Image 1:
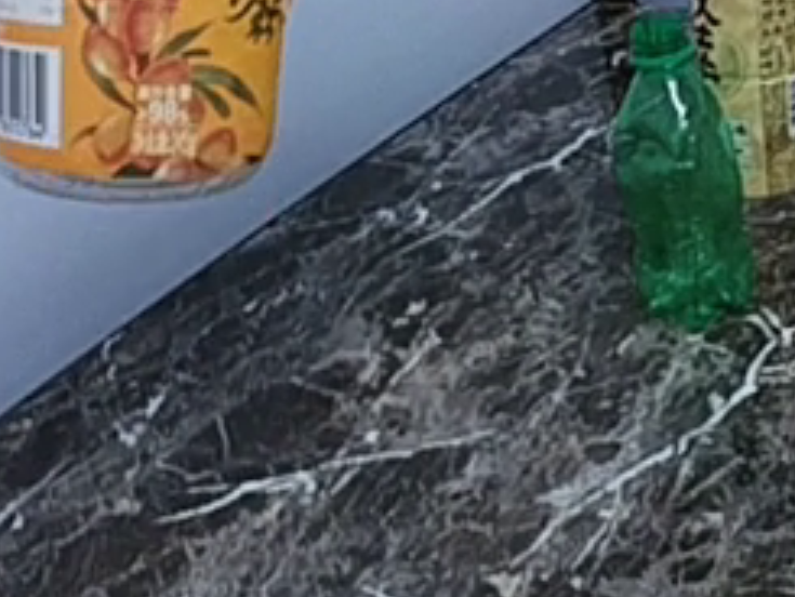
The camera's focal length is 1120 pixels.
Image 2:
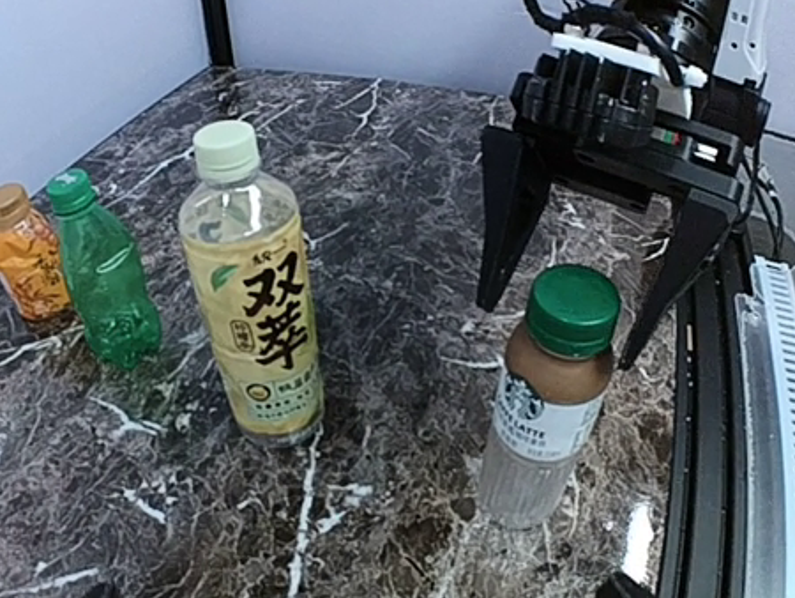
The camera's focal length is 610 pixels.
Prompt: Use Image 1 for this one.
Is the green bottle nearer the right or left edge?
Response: right

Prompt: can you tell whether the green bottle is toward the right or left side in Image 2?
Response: left

